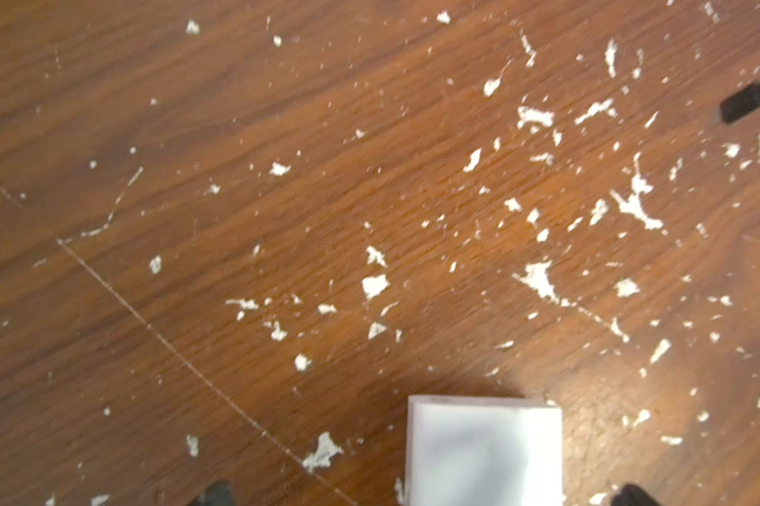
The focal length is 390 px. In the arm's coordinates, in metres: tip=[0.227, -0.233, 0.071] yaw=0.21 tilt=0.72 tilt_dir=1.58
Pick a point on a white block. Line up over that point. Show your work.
White block: at (485, 496)
Going straight down, the gripper lands at: (405, 468)
Gap right in the image ≈ 0.023 m
Gap up in the image ≈ -0.007 m
Image right, in the arm's axes = (cos(yaw), sin(yaw)) = (cos(0.21), sin(0.21)) = (0.978, 0.208)
Image up, in the arm's axes = (-sin(yaw), cos(yaw)) = (-0.208, 0.978)
Move = gap right × image right + gap up × image up = 0.023 × (0.978, 0.208) + (-0.007) × (-0.208, 0.978) = (0.024, -0.002) m
Goal = tip + move = (0.227, -0.233) + (0.024, -0.002) = (0.251, -0.235) m
Length of the move = √(0.024² + (-0.002)²) = 0.024 m
Already lined up (within 0.02 m)? 0.024 ≥ 0.02, so no
